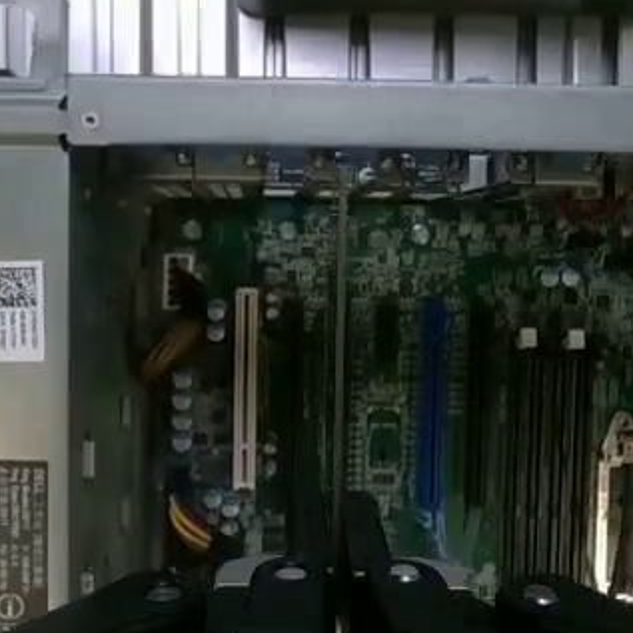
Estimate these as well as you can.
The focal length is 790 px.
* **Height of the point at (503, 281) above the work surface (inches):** 0.7
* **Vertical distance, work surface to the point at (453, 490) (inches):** 0.7
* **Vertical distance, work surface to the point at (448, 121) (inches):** 6.7
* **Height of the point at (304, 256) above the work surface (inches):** 0.7
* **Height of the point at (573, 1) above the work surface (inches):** 0.0
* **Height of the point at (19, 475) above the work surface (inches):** 6.5
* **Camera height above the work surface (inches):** 14.3
